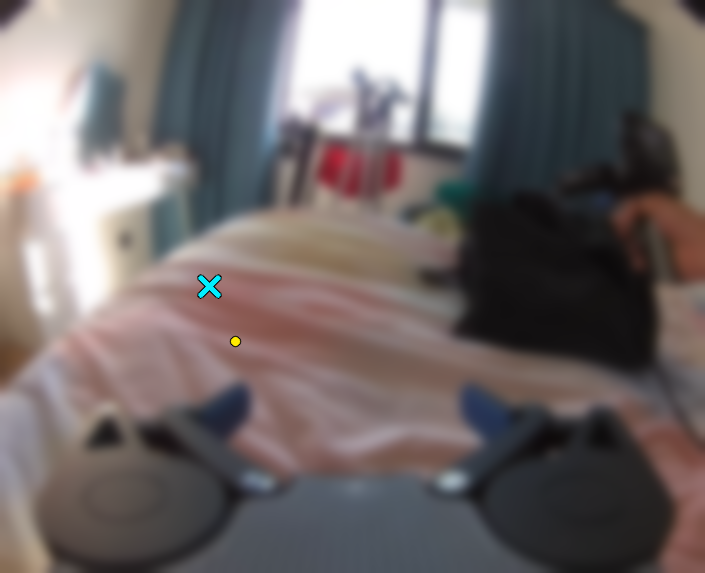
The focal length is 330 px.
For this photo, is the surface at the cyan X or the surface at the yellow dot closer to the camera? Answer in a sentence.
That would be the surface at the yellow dot.
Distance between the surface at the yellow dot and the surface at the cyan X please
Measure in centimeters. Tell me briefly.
About 12.2 centimeters, straight-line.
